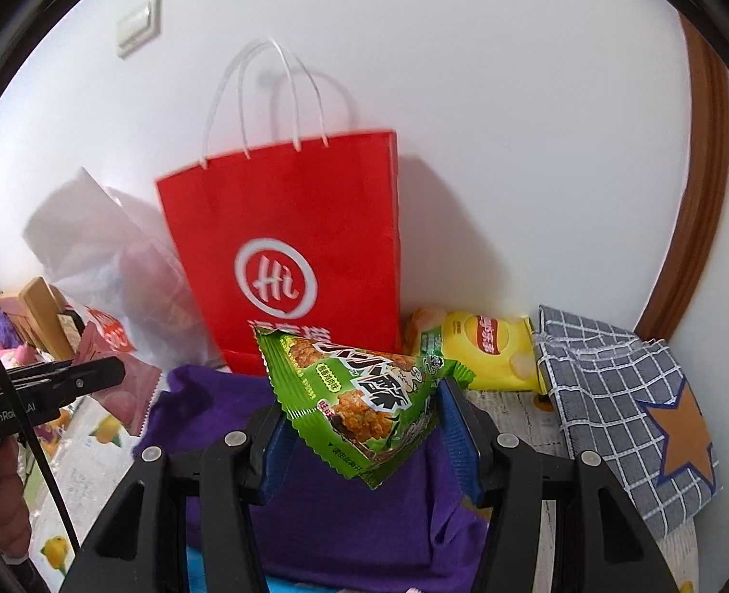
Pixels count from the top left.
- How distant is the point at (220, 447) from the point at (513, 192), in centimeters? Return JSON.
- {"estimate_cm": 35.6}
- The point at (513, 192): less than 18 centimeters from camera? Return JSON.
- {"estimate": false}
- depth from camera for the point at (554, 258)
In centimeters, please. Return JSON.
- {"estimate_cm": 33.7}
